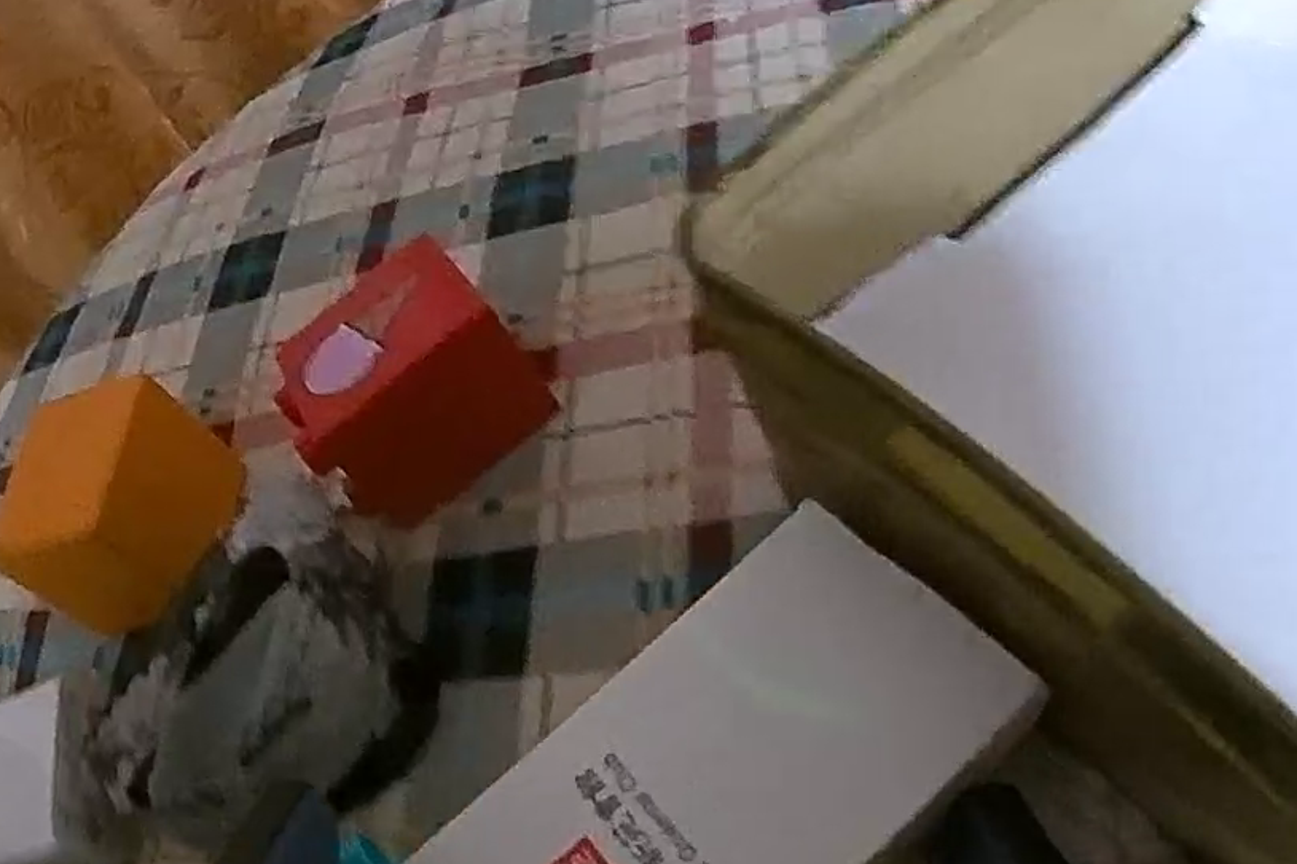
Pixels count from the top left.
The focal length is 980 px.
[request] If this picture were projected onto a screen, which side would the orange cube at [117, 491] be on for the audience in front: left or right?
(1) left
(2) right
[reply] 1
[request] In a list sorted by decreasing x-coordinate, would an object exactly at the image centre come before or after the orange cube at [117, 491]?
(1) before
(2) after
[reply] 1
